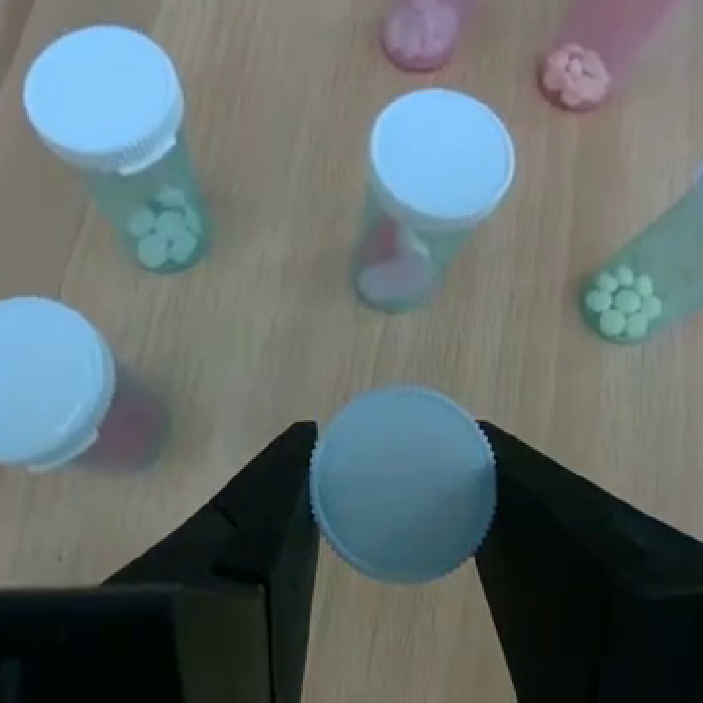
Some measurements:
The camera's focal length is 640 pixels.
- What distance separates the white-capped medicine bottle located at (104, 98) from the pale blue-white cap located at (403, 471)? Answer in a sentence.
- The distance is about 8.0 cm.
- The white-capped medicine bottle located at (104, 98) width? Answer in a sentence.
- I'd estimate 2.1 cm.
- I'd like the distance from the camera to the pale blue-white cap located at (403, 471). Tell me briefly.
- Around 8.9 cm.
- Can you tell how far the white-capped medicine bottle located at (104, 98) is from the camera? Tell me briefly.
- Close to 10.9 cm.
